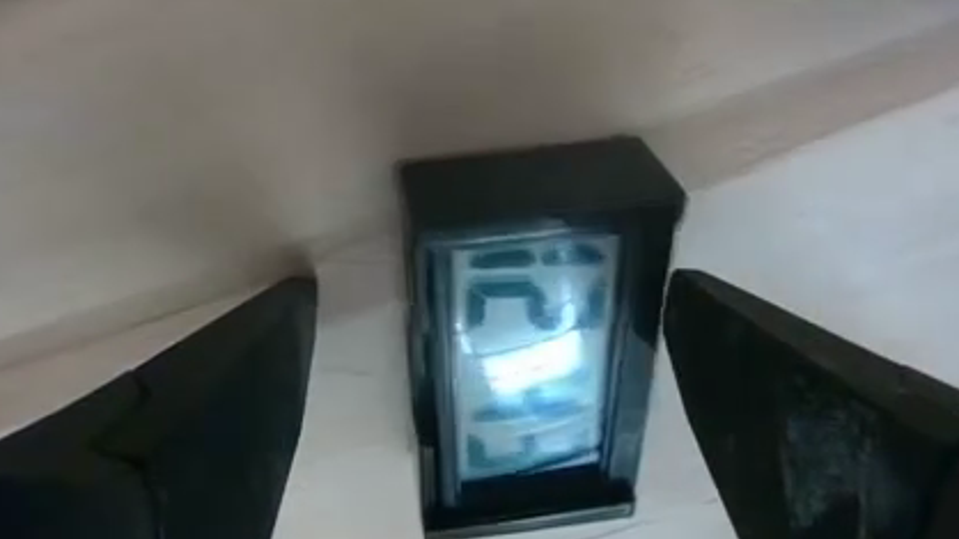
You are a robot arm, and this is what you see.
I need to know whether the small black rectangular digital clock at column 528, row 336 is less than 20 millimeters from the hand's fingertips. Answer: Yes.
